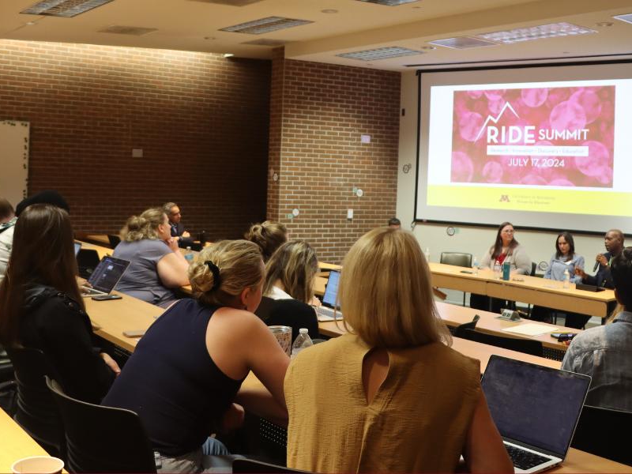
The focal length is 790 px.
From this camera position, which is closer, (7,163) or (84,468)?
(84,468)

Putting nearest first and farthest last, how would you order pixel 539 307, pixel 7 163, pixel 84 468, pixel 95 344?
pixel 84 468 < pixel 95 344 < pixel 539 307 < pixel 7 163

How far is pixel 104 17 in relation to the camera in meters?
8.24

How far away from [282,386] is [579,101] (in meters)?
8.03

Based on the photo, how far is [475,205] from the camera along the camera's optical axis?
10.6 meters

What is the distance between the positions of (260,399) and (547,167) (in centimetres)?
796

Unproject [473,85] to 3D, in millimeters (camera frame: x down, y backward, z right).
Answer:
(-1975, -10376, 2057)

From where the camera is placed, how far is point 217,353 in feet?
7.75

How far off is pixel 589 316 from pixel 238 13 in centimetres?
446

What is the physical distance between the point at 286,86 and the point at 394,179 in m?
2.26

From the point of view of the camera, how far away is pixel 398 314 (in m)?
1.80

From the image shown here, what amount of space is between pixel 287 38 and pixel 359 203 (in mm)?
2725

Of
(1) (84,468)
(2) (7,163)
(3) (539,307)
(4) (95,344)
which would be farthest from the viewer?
(2) (7,163)

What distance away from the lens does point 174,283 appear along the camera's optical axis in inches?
215

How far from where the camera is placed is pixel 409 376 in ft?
5.82

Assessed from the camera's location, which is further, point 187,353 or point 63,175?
point 63,175

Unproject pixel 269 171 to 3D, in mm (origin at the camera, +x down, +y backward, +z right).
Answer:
(-869, -10554, -616)

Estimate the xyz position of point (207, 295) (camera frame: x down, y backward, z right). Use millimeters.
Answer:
(185, -2517, -346)

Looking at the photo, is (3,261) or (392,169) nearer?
(3,261)

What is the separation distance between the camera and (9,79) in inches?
406

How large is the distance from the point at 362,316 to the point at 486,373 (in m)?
0.72

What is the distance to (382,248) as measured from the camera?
1.84 m

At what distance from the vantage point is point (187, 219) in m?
11.8
